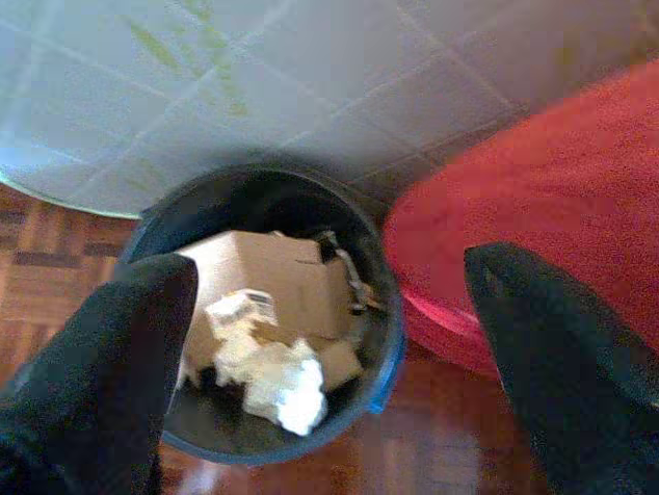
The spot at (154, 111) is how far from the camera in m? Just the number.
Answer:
0.408
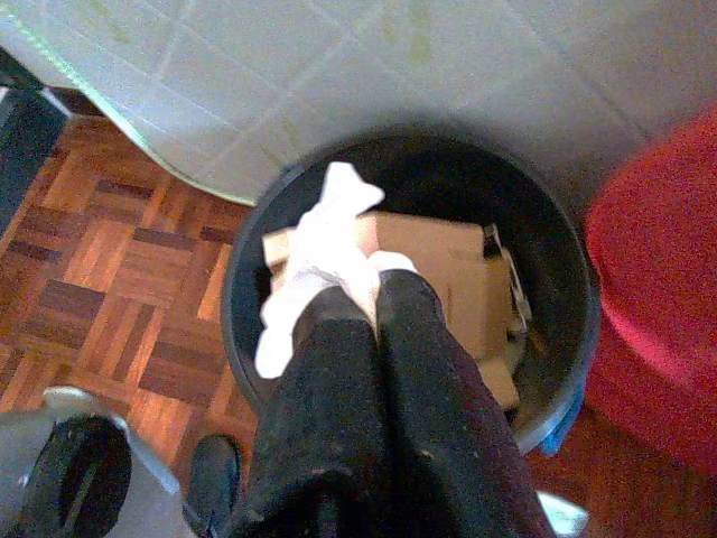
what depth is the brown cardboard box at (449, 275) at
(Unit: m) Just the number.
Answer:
0.451
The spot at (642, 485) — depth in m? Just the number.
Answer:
0.537
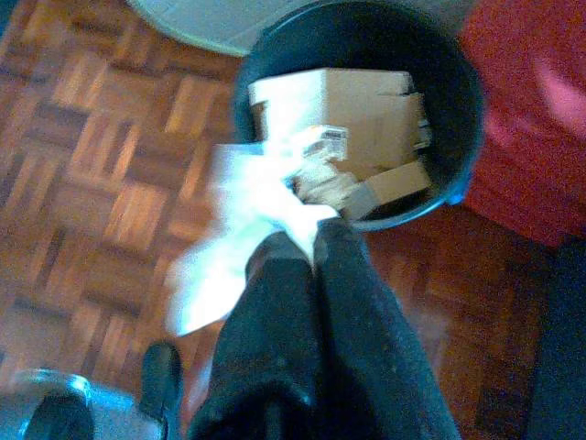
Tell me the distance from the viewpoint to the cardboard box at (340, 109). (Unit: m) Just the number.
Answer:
0.558
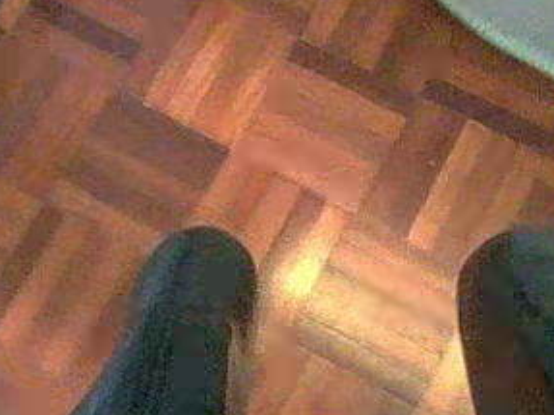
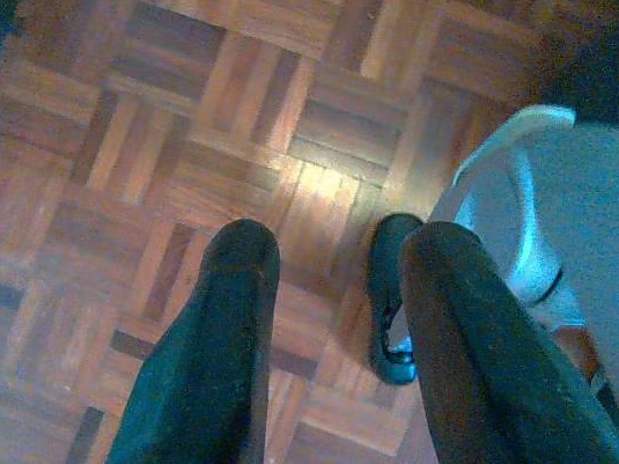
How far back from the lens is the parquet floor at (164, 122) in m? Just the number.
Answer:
0.591
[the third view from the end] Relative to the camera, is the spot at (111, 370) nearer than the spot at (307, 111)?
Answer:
No.
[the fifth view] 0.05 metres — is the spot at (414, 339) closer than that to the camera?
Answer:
No.
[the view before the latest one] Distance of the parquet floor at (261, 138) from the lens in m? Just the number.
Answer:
0.711
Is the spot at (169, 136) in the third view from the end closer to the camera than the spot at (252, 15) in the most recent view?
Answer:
No.
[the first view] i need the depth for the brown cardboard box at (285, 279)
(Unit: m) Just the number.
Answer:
0.530
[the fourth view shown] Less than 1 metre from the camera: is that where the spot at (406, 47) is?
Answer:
Yes.
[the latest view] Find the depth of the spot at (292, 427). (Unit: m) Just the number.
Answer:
0.589
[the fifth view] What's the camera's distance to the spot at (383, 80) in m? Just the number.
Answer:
0.585
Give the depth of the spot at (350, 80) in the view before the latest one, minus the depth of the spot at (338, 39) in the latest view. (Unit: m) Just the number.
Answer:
0.132
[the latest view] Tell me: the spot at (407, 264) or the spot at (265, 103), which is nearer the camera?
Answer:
spot at (407, 264)
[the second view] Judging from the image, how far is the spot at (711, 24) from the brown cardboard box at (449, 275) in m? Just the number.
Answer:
0.267
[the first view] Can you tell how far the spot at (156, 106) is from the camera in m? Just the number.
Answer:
0.398
